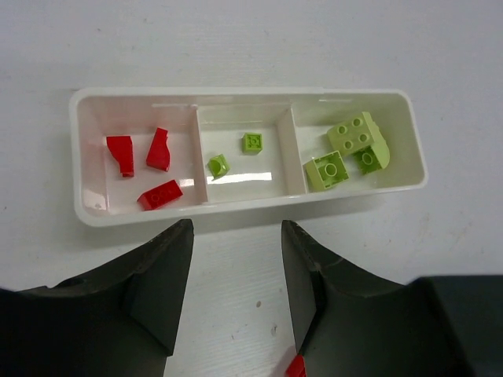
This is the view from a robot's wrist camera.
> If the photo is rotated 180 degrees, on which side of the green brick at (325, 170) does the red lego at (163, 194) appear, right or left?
right
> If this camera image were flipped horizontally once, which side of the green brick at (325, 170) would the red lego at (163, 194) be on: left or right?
right
